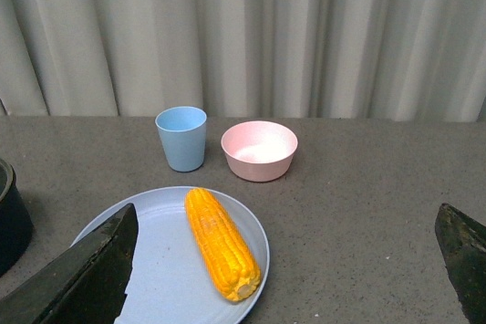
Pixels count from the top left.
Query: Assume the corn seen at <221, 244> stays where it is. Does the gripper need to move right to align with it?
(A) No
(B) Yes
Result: A
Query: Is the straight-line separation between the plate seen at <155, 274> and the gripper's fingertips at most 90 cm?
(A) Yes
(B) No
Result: A
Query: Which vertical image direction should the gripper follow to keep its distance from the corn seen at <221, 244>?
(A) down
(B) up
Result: B
